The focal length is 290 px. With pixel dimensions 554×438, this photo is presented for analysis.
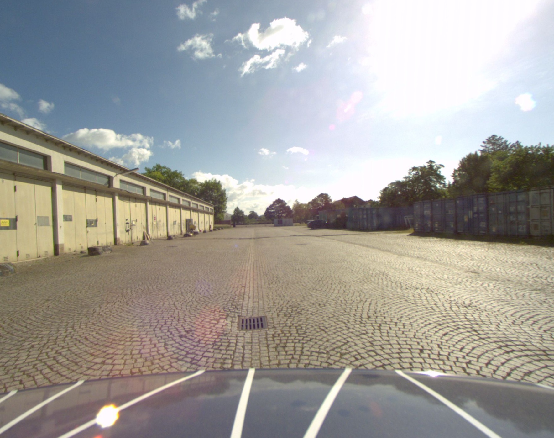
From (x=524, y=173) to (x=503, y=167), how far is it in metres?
3.04

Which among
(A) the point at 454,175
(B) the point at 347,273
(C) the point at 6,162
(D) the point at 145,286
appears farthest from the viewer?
(A) the point at 454,175

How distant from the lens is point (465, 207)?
19888 mm

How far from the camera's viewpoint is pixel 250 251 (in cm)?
1568

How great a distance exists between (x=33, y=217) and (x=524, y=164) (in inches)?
1842

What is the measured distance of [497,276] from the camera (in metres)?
8.17

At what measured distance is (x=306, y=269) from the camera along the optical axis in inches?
379

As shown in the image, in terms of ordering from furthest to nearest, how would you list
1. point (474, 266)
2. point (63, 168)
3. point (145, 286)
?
point (63, 168) → point (474, 266) → point (145, 286)

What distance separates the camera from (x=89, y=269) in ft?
31.5

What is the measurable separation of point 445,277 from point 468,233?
540 inches

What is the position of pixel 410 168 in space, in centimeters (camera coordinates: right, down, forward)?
(2965, -1133, 6765)

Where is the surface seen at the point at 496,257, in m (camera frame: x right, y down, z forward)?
(7.85, 1.42, 11.05)

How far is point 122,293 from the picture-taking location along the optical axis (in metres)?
6.45

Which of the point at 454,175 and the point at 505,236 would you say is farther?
the point at 454,175

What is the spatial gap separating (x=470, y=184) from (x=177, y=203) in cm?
4925

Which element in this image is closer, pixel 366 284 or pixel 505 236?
pixel 366 284

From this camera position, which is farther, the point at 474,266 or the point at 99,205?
the point at 99,205

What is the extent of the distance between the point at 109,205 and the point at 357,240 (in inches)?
686

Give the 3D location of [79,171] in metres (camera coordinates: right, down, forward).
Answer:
(-11.22, -2.70, 15.22)

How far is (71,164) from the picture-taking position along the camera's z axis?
14223 millimetres

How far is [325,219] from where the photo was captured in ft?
180

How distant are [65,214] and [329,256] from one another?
524 inches

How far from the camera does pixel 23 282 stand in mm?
7508
